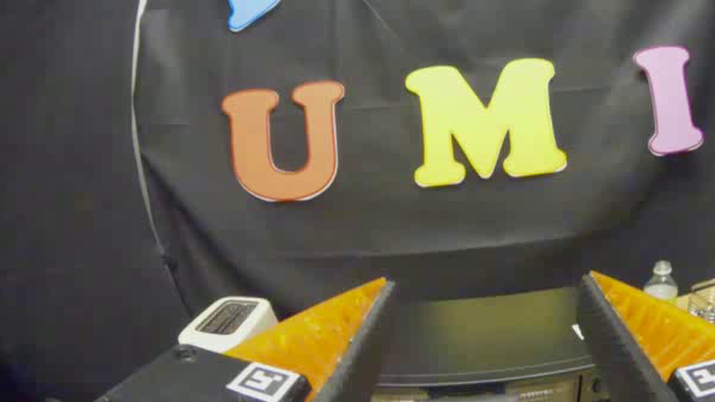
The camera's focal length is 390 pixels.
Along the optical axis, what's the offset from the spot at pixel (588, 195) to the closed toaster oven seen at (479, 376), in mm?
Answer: -365
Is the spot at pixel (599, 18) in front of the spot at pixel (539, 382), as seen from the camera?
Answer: Nope
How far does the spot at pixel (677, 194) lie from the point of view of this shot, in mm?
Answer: 691
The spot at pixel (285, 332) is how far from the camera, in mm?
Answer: 117
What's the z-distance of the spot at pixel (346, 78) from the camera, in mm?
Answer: 848
